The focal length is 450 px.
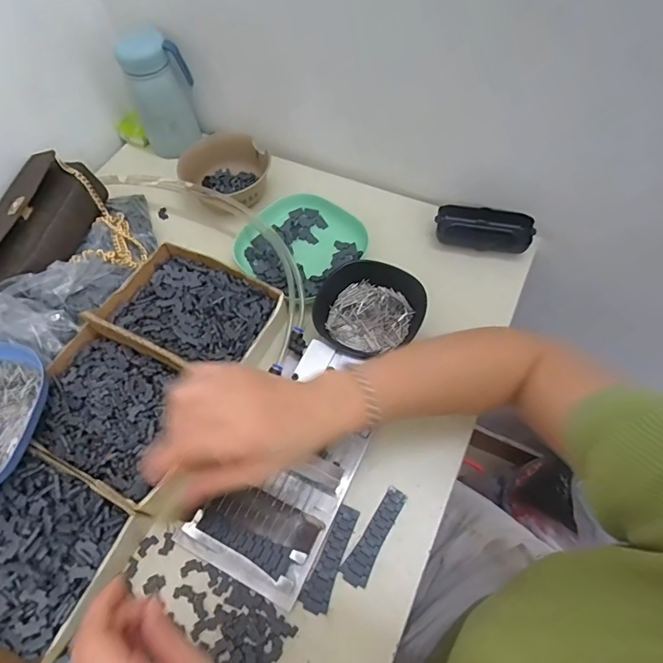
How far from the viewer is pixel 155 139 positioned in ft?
2.027

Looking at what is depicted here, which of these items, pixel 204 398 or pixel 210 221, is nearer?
pixel 204 398

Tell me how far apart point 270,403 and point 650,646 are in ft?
0.783

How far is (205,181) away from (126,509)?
1.354ft

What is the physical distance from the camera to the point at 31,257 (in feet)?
1.555

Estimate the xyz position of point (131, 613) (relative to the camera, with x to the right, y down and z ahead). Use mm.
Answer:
(-122, 172, 271)

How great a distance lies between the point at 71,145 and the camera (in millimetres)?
627

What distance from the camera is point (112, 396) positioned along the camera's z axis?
42.8 cm

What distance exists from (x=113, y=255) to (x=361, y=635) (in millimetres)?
453

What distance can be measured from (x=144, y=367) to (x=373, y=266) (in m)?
0.255

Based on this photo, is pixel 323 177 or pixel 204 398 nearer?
pixel 204 398

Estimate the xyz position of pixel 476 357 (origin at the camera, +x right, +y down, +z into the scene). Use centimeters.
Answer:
(12.3, 2.2, 37.7)

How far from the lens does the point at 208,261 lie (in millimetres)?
500

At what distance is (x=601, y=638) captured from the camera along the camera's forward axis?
25.0cm

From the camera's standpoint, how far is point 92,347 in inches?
17.89

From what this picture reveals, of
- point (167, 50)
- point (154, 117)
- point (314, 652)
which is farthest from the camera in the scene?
point (154, 117)

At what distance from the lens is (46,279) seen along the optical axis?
468 millimetres

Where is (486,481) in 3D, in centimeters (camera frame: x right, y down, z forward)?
(35.4, 34.3, 101.8)

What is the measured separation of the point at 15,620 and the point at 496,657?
1.143 ft

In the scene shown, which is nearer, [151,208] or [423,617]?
[423,617]

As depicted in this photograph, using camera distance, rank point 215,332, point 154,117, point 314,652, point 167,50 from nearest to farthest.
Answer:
1. point 314,652
2. point 215,332
3. point 167,50
4. point 154,117

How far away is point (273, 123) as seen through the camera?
2.003 feet

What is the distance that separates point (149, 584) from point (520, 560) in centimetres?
38.8
